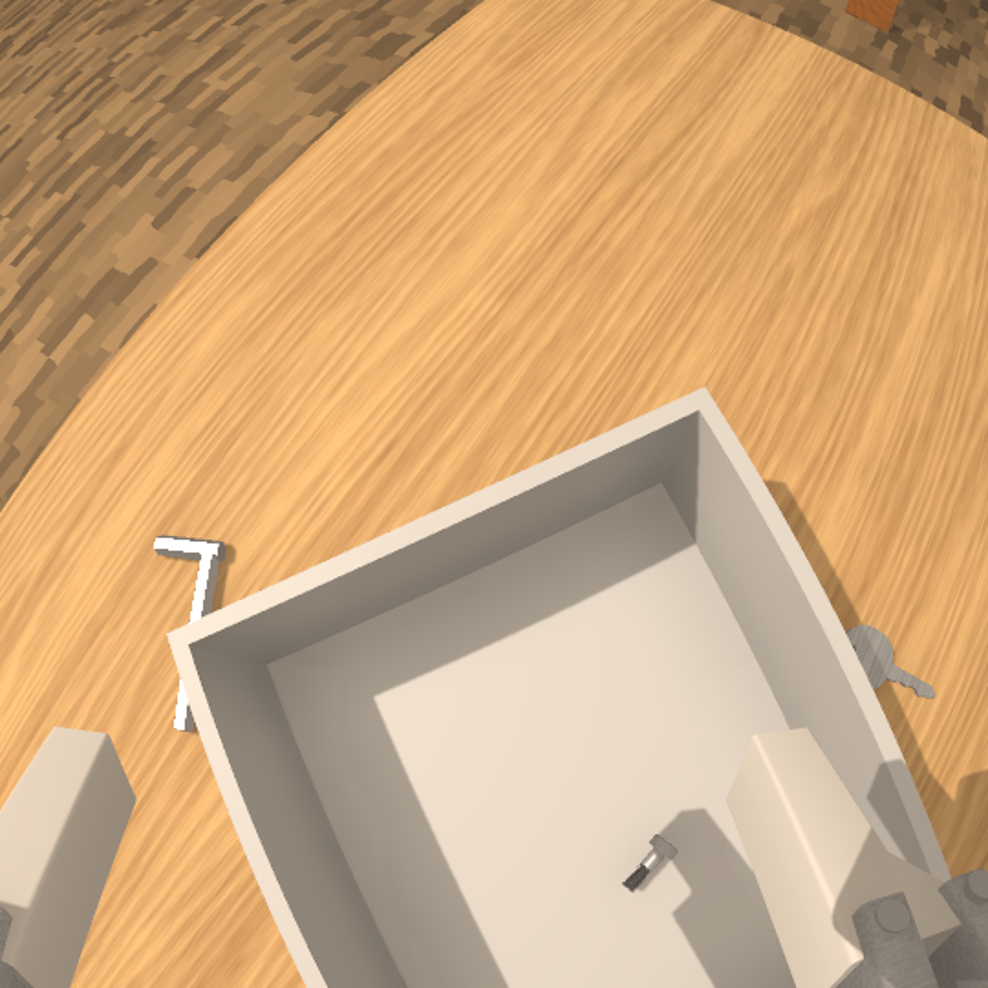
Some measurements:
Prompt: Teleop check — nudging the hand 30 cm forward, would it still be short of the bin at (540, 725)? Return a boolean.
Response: false

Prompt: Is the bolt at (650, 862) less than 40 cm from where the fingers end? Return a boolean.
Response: true

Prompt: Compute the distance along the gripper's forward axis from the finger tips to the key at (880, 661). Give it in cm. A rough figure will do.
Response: approx. 11 cm

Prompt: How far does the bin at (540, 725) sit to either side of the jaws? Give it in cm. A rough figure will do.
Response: right: 4 cm

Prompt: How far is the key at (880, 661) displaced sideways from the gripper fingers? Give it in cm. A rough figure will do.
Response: right: 18 cm

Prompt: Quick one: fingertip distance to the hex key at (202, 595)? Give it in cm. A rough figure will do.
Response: approx. 21 cm

